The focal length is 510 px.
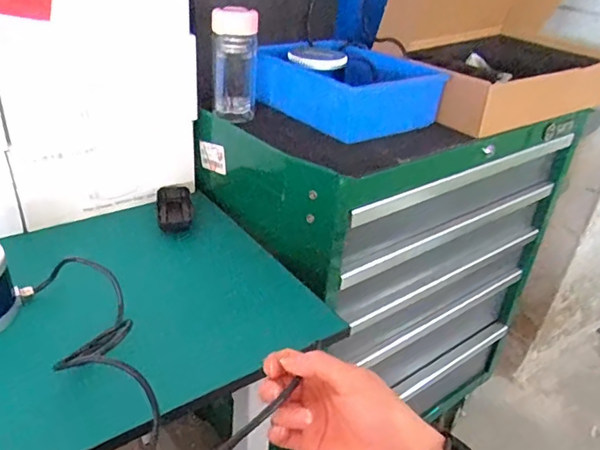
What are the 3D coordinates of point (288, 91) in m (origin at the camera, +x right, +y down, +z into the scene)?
(-0.018, -0.216, 0.832)

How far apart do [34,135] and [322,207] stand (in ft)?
1.299

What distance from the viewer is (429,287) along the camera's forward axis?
54.28 inches

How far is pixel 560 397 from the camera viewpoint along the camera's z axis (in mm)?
1529

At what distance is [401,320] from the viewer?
1431 millimetres

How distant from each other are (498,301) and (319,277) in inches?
28.78

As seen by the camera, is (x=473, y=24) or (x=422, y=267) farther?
(x=422, y=267)

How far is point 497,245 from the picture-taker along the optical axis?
1.241m

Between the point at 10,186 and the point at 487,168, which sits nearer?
the point at 10,186

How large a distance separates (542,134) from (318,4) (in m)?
0.474

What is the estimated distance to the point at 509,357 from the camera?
5.101 feet

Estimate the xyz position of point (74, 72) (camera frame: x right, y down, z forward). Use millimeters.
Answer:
(-295, -200, 656)

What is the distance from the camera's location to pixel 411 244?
139.7 centimetres

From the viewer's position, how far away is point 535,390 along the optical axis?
1547 mm

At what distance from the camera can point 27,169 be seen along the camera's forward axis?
2.246 ft

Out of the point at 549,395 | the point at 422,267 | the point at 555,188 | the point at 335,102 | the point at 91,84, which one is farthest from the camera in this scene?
the point at 549,395

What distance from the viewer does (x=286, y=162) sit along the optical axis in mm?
685

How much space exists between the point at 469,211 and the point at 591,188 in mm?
333

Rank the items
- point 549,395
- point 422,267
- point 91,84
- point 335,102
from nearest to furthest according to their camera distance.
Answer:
point 91,84, point 335,102, point 422,267, point 549,395

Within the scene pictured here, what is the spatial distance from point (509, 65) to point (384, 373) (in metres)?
0.863

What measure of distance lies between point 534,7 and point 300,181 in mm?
696

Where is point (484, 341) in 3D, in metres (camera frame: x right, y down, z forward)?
(0.465, 0.296, 1.328)

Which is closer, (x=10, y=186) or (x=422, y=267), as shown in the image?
(x=10, y=186)
